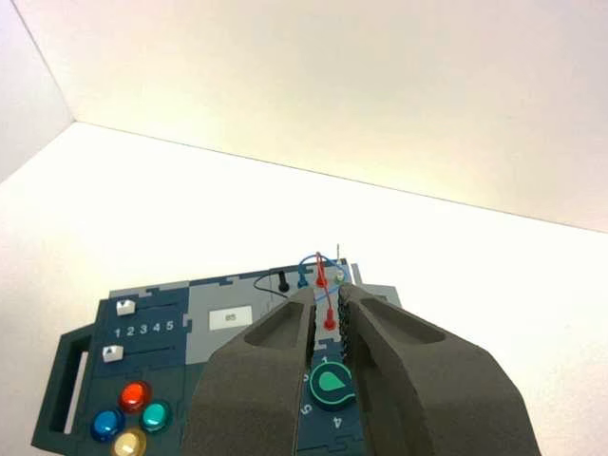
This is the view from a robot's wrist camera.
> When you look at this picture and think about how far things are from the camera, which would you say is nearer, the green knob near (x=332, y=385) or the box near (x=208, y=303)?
The green knob.
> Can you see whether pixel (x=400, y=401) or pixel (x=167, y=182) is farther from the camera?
Pixel (x=167, y=182).
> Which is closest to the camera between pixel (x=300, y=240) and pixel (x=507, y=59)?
Pixel (x=507, y=59).
